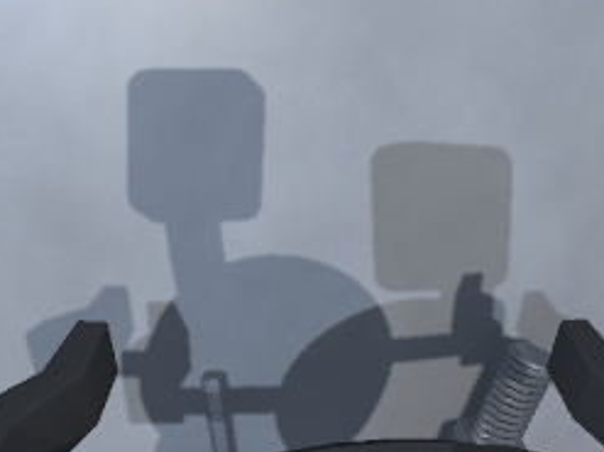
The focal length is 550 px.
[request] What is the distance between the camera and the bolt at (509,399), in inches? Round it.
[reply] Close to 7 in.
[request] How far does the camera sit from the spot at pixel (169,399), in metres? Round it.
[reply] About 0.17 m.
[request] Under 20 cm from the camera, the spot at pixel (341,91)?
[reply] Yes.
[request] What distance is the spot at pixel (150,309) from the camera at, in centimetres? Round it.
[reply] About 16 cm from the camera.
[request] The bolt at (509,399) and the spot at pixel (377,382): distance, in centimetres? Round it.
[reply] Around 5 cm, point to point.
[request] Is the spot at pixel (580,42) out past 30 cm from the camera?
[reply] No.
